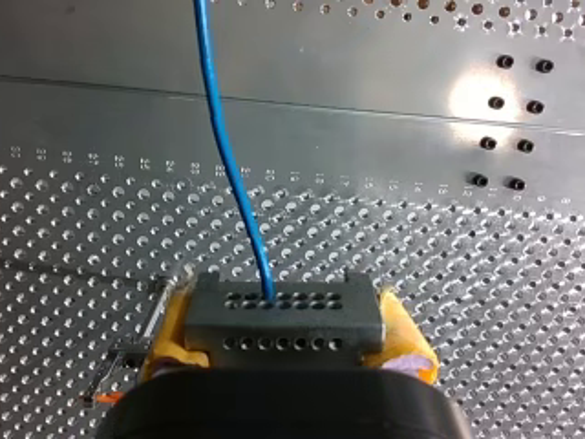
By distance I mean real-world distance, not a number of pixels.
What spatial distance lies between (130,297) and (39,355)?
100mm

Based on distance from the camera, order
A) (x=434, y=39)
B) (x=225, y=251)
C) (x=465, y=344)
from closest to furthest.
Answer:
1. (x=434, y=39)
2. (x=225, y=251)
3. (x=465, y=344)

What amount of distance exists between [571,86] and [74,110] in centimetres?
37.9

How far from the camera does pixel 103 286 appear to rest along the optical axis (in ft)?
1.51

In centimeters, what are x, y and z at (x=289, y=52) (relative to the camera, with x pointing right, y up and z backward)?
(-0.2, 12.4, -41.4)

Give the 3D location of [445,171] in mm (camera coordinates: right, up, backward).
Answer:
(122, 38, -445)

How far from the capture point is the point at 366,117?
430 millimetres

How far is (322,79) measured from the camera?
1.381ft

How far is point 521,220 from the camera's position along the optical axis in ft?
1.51

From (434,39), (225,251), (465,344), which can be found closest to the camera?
(434,39)

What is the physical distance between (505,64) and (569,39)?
5.1cm

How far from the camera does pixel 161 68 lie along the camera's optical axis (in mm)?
414

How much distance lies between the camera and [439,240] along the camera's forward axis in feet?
1.51

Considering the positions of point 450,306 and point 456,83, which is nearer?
point 456,83

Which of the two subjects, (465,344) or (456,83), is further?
(465,344)

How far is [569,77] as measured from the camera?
0.43 meters

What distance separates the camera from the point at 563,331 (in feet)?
1.61

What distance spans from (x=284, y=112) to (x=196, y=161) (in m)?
0.08

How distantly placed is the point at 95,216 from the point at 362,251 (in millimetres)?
222

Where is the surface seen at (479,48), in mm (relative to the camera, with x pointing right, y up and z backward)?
(139, 127, -419)

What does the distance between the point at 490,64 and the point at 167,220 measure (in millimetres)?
278

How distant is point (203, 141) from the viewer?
430 millimetres
